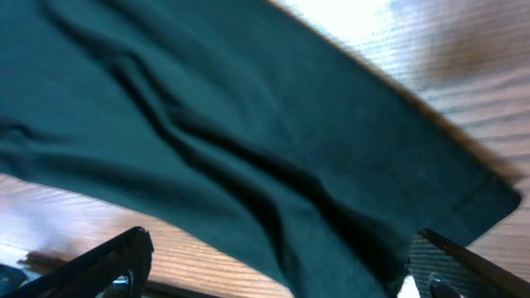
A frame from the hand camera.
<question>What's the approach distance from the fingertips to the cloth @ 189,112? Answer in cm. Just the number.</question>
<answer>10.8</answer>
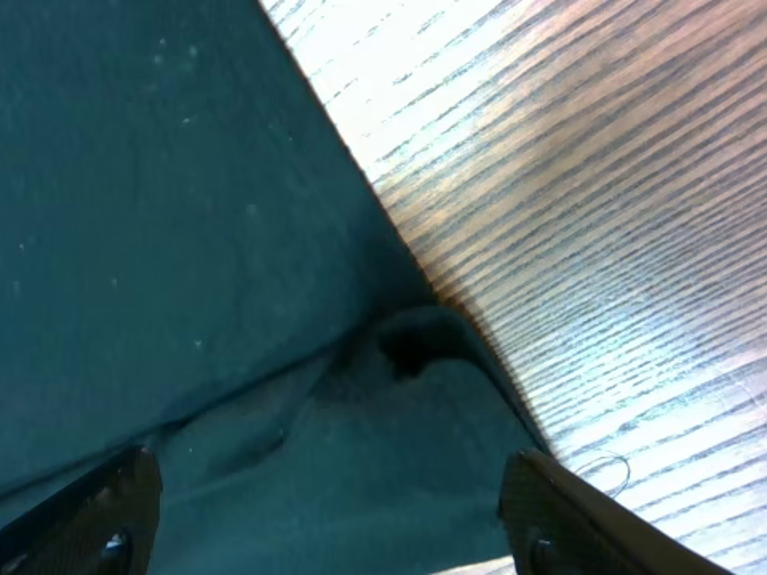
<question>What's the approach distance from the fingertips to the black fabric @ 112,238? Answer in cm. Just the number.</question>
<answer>12.9</answer>
